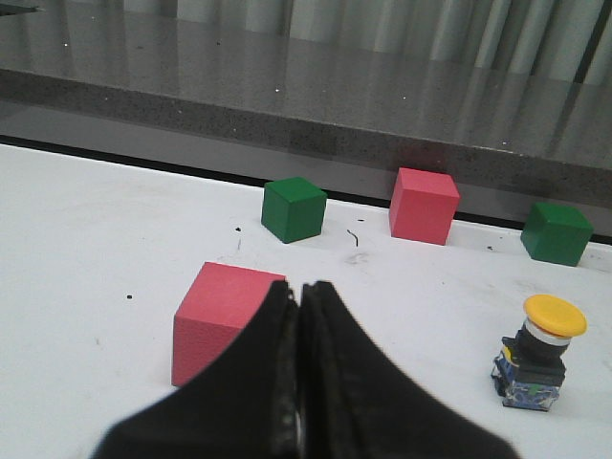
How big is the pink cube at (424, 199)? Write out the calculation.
Physical size: about 7.9 cm
Opposite edges: (418, 240), (429, 172)
Size in the image = sqrt((429 - 418)^2 + (240 - 172)^2) = 69 px
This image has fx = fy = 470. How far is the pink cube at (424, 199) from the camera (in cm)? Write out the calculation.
Depth = focal length * physical size / size in the image = 470 * 7.9 / 69 = 53.8 cm
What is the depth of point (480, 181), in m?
0.555
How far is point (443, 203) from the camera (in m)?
0.493
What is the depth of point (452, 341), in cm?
38.2
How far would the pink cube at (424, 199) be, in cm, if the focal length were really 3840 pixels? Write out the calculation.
Depth = focal length * physical size / size in the image = 3840 * 7.9 / 69 = 439.7 cm
